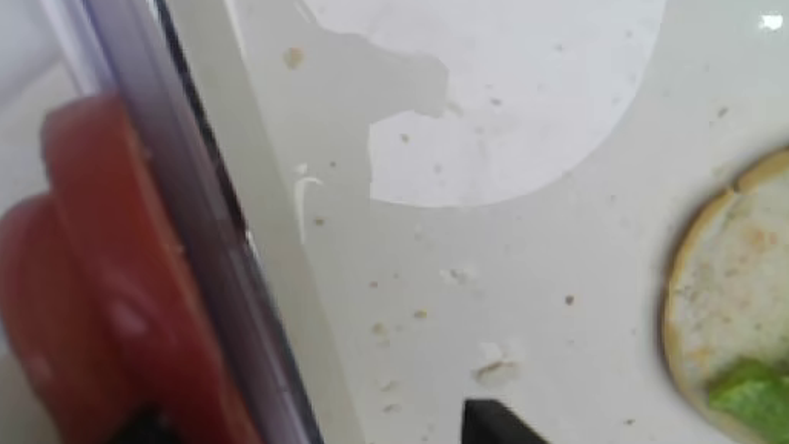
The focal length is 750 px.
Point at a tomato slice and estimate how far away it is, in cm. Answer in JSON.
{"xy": [126, 248], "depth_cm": 10.2}
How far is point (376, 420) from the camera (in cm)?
19.3
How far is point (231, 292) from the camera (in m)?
0.17
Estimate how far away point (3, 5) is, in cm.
13.9
